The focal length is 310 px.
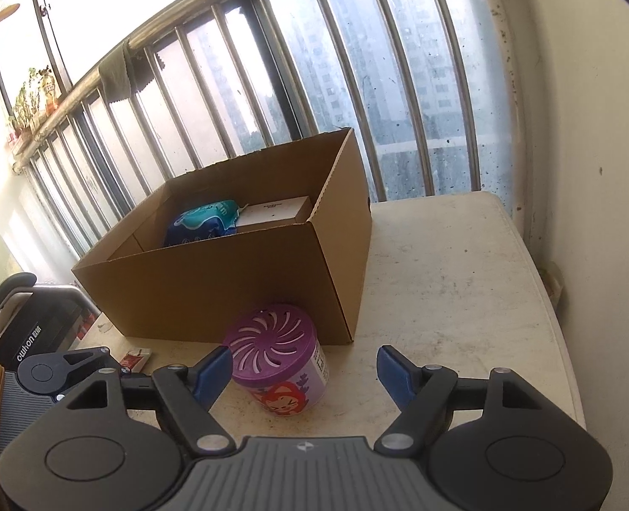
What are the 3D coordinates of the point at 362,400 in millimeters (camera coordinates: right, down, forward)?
(30, 88, 176)

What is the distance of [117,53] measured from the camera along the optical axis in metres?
0.575

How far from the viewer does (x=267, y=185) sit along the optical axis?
1.235 feet

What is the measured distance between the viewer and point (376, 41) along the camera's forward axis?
52.3cm

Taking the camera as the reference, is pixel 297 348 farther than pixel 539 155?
No

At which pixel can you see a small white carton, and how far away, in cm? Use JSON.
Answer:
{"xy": [274, 210], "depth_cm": 36.1}

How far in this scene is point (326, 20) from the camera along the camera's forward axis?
50.1cm

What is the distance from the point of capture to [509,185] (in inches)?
26.07

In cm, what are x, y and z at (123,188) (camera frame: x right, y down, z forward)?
(-65.7, -24.2, 92.1)

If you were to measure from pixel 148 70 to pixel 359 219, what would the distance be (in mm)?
740

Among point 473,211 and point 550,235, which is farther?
point 550,235

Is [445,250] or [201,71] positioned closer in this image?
[445,250]

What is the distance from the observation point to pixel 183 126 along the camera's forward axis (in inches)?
28.19

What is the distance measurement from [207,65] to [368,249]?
0.646 m

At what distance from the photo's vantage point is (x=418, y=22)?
46.9cm

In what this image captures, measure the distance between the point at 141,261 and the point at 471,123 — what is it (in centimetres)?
62.3

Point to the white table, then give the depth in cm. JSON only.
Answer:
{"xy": [456, 292], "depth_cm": 22.3}

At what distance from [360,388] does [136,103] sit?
2.937 feet

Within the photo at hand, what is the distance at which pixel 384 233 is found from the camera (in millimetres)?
321

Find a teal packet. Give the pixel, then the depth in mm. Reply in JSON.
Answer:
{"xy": [205, 223], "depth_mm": 350}

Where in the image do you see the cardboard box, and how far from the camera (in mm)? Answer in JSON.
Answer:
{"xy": [240, 279], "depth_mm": 199}
